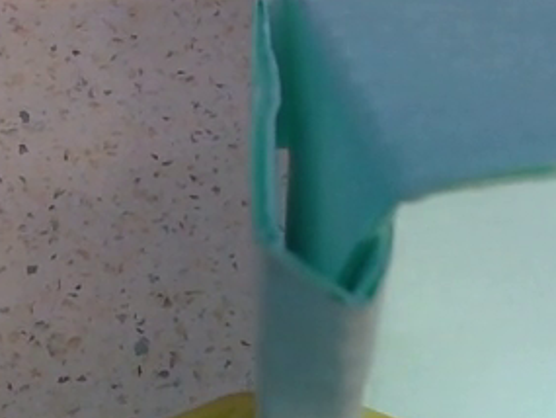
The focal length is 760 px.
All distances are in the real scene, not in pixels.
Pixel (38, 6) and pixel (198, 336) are 13 centimetres apart.
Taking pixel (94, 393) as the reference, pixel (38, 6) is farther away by 5 centimetres.
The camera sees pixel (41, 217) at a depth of 23 centimetres.
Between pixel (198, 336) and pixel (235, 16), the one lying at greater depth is pixel (235, 16).
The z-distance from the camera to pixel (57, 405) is 21 centimetres.
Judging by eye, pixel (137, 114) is 25 centimetres from the camera.
